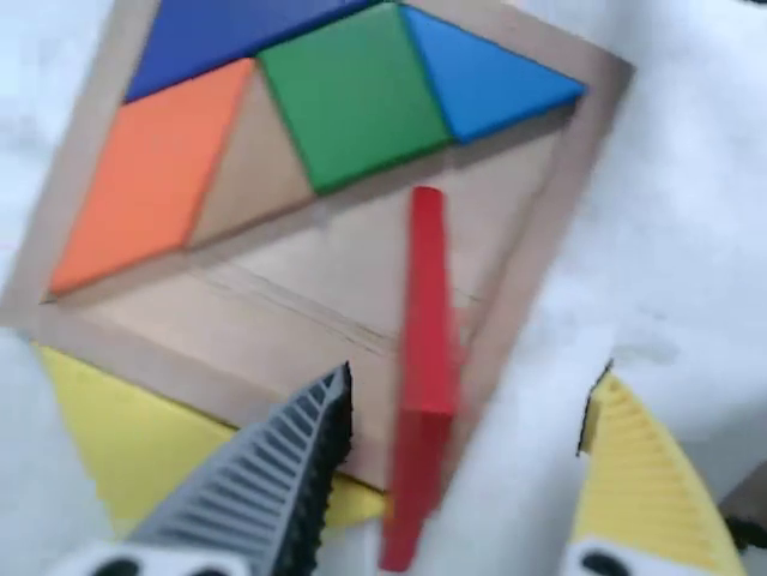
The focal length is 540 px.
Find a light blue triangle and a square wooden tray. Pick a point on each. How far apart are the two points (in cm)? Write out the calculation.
Light blue triangle: at (479, 73), depth ≈ 13.6 cm
Square wooden tray: at (565, 204), depth ≈ 14.1 cm
Difference in the image plane ≈ 3.9 cm
Depth difference = 14.1 - 13.6 = 0.5 cm
Straight-line distance = √(difference in the image plane² + depth difference²) = √(3.9² + 0.5²) = 3.9 cm
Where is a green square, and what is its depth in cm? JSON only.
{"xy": [354, 95], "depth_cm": 13.4}
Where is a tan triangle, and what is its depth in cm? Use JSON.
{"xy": [247, 174], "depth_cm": 13.5}
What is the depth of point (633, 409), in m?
0.10
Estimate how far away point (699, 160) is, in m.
0.14
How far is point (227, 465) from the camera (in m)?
0.09
